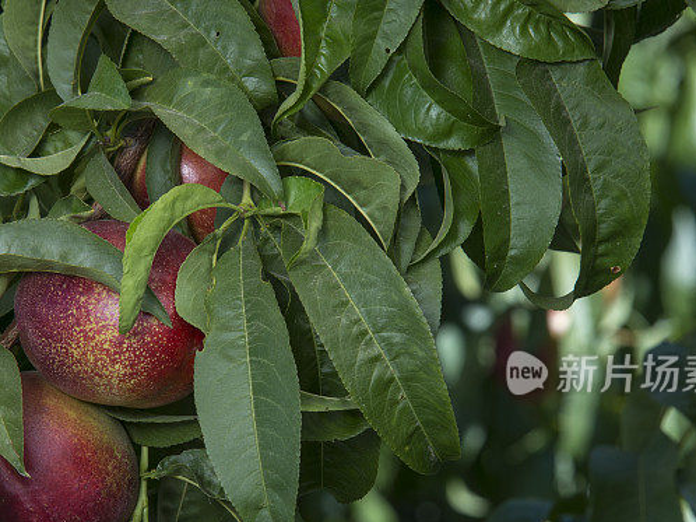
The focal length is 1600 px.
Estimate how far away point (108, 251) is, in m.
0.52
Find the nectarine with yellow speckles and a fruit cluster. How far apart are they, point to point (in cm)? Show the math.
Nectarine with yellow speckles: pixel (97, 339), depth ≈ 54.0 cm
Fruit cluster: pixel (66, 413), depth ≈ 57.1 cm
Offset across the image ≈ 2.9 cm
Depth offset = 57.1 - 54.0 = 3.1 cm
Total distance = sqrt(offset across the image^2 + depth offset^2) = sqrt(2.9^2 + 3.1^2) = 4.2 cm
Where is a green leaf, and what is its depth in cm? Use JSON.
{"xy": [250, 400], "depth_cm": 50.3}
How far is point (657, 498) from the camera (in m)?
0.84
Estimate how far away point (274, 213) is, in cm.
52.7
